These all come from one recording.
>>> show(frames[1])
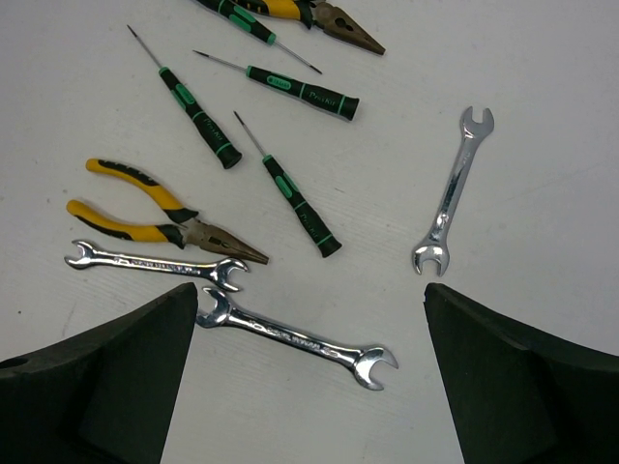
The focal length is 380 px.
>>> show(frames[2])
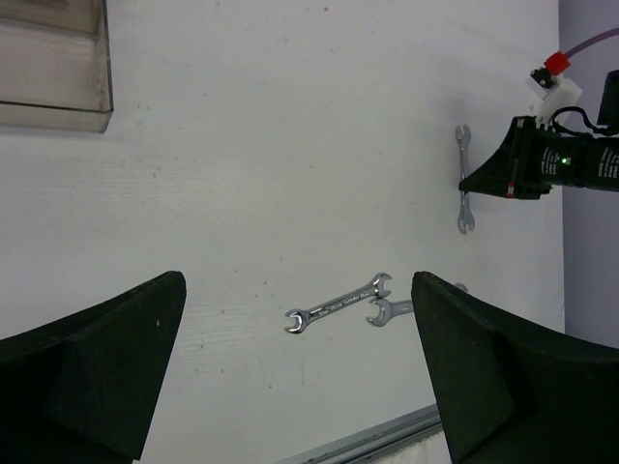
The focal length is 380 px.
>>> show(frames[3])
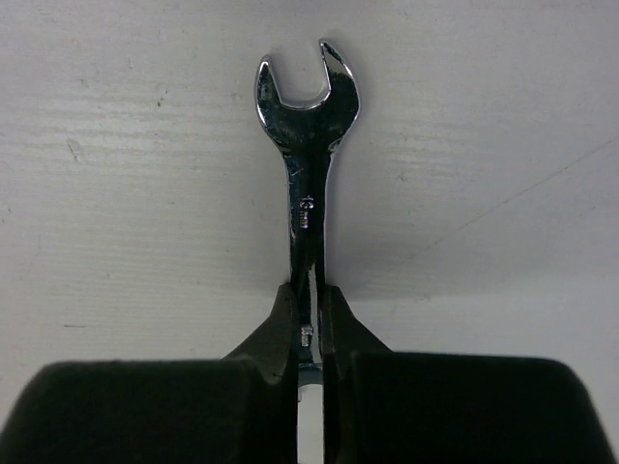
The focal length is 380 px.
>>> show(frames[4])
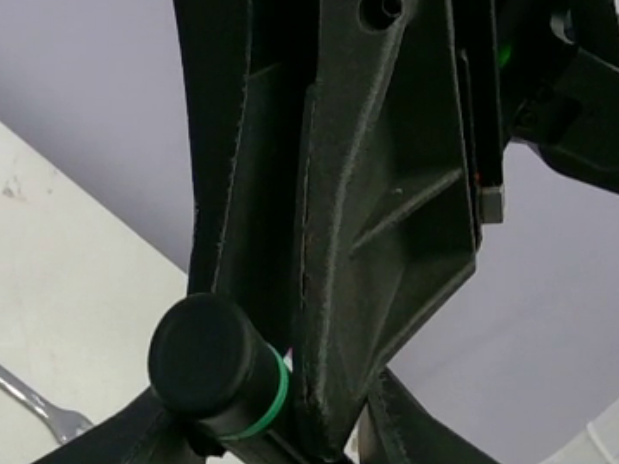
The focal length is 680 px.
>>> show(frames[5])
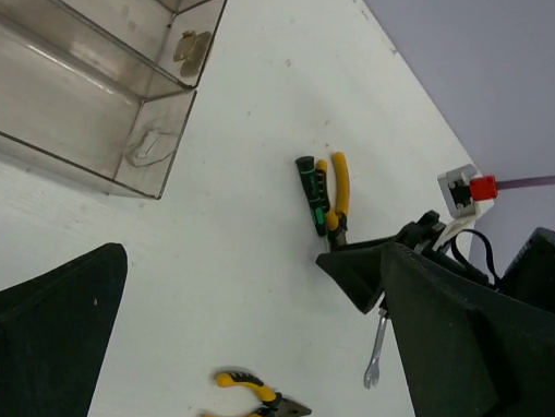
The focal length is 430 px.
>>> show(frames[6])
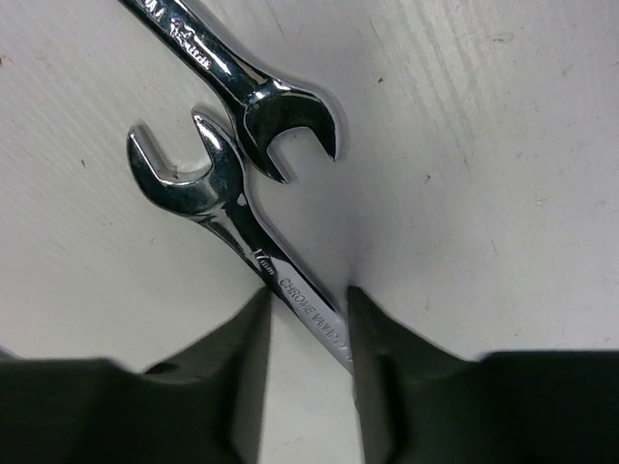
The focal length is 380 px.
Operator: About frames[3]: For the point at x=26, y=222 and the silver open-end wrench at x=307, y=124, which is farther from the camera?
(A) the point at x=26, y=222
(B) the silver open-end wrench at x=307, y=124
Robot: A
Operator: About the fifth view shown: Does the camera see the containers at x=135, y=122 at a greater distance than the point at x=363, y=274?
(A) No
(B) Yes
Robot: A
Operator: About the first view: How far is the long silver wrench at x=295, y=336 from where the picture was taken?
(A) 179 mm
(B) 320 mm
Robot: B
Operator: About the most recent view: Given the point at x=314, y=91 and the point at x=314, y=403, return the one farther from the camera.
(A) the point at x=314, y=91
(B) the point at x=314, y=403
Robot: B
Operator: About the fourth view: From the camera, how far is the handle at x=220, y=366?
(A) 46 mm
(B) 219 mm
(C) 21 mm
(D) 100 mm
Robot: D
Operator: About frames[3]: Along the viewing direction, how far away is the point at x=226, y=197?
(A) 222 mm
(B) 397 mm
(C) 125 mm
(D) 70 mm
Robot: C
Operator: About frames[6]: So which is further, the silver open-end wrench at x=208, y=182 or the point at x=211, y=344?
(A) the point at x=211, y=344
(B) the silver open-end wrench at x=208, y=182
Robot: B
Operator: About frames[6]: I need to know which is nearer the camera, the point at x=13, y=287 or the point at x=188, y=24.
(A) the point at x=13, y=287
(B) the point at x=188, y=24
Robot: B
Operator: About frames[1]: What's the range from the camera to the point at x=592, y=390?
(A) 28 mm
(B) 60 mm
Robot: B
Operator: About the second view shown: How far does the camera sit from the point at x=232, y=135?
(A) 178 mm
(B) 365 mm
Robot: B
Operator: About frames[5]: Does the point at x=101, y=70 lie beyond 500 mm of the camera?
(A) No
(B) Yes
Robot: A
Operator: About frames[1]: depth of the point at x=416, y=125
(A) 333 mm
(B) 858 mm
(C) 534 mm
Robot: A
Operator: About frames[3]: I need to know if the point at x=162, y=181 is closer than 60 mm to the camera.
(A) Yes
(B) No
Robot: B
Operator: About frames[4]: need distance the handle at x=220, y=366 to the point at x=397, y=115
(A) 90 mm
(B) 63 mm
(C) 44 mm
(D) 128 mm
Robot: B
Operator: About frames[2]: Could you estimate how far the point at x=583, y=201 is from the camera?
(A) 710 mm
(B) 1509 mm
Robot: A
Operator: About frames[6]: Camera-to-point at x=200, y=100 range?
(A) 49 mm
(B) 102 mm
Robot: B
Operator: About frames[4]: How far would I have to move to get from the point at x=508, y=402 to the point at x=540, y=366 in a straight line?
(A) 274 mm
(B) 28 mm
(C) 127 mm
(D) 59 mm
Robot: D
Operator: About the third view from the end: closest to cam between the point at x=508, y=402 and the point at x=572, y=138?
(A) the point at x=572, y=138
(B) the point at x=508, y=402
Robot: A
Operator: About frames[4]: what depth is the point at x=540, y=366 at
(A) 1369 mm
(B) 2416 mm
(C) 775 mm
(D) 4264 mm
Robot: C
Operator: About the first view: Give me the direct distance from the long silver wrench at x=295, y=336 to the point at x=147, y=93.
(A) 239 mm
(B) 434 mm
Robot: A
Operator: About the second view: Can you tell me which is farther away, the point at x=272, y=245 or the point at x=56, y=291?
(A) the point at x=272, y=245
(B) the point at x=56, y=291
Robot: A
